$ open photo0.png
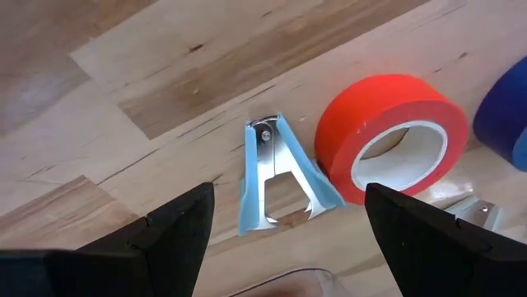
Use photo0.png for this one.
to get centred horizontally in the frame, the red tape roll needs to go left.
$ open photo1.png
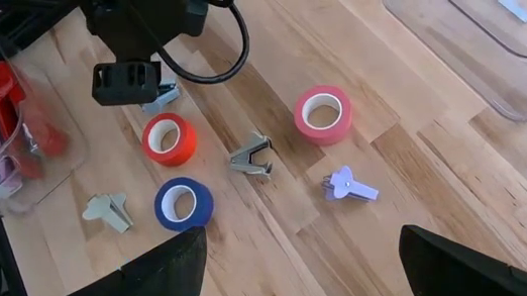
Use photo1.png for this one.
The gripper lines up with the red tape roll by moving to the left.
